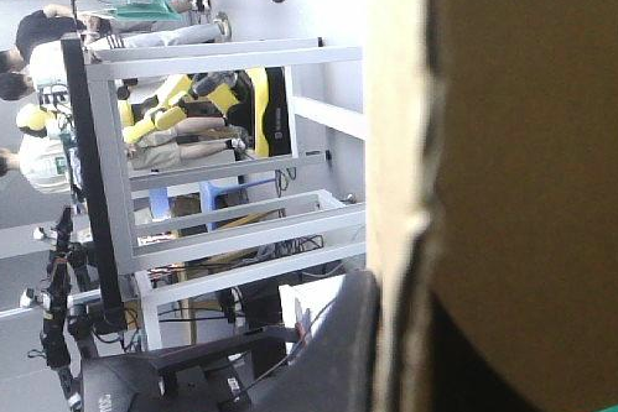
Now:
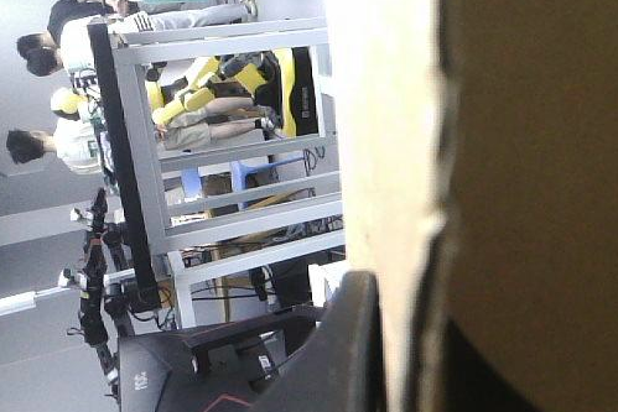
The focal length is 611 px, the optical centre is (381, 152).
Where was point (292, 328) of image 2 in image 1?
[261, 350]
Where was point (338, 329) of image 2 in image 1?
on the gripper
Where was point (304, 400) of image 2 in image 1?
on the gripper
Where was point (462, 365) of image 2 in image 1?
on the gripper
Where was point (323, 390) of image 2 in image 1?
on the gripper
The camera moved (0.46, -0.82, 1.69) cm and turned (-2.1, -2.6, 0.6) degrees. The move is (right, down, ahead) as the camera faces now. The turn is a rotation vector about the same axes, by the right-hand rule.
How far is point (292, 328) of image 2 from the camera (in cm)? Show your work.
Same point in image 1: (261, 350)
Lens distortion: small
Without the rotation = (261, 350) rotated by (2.1, 2.6, -0.6) degrees = (293, 325)
Disparity in y = 325 - 328 = -3 px, too small to triangulate
Depth by eye ~ 286.2 cm
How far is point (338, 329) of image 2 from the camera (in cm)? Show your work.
Same point in image 1: it moves with the camera, so can't triangulate
Depth by eye ~ 9.1 cm
